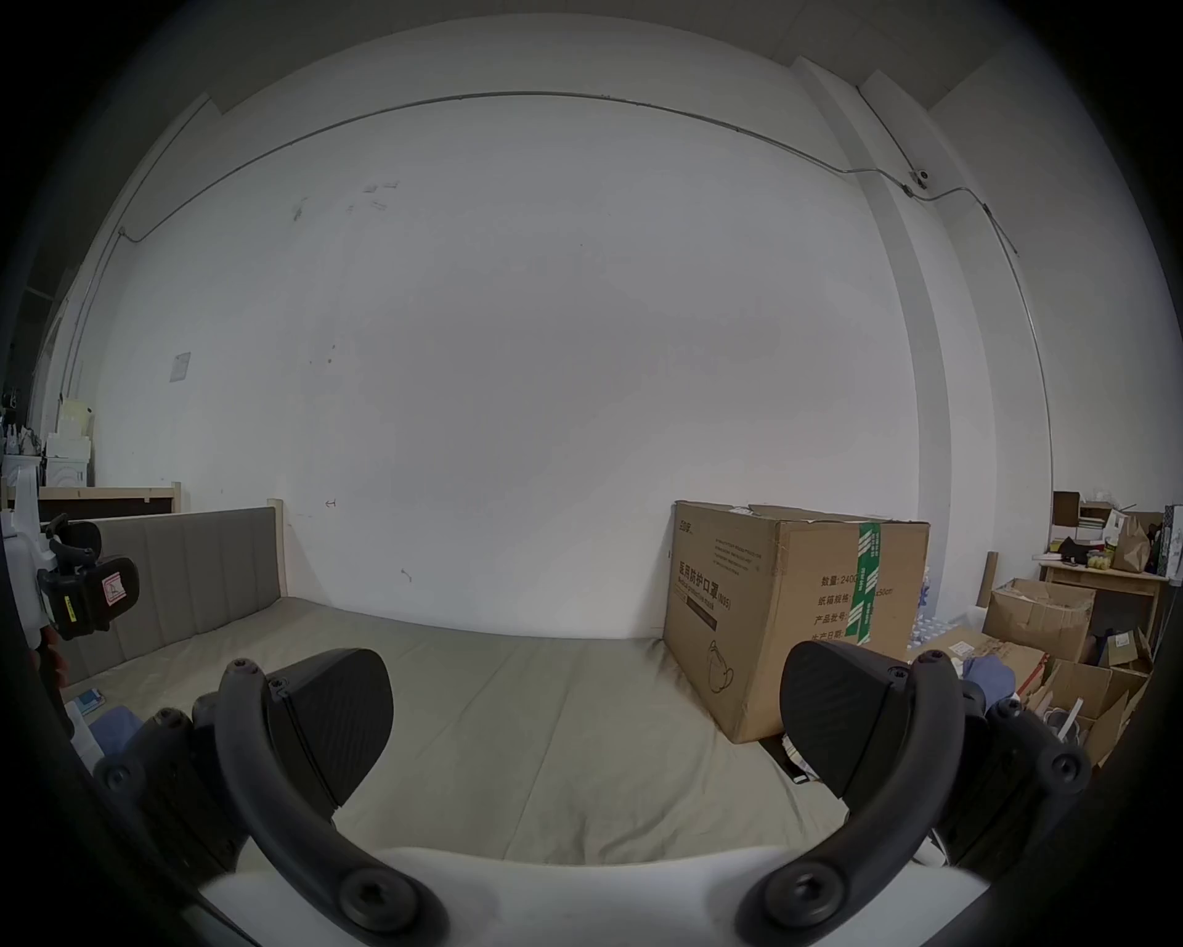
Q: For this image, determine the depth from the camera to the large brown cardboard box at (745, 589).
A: 673mm
